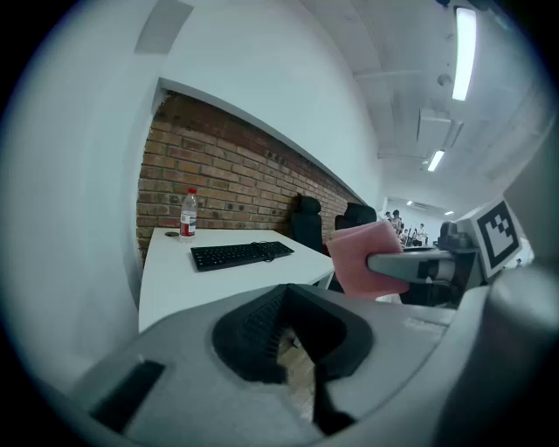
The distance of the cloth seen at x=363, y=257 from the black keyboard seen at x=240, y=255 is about 0.420 metres.
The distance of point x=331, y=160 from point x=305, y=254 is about 1.008 metres.
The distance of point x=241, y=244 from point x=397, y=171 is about 4.579 metres.
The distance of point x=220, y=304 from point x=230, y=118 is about 0.908 metres.
